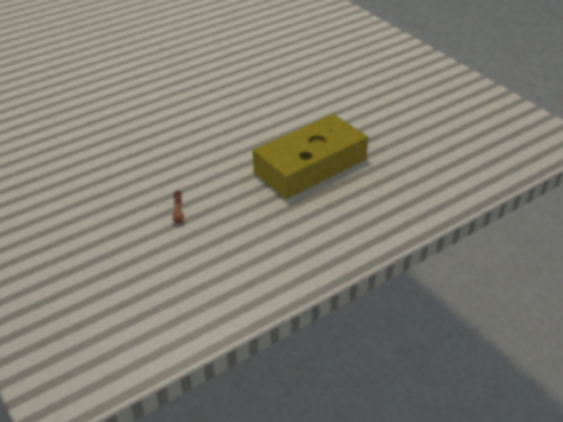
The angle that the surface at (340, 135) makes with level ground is 0 degrees.
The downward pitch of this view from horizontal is 41 degrees.
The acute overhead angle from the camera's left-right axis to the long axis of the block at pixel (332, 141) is 38 degrees.
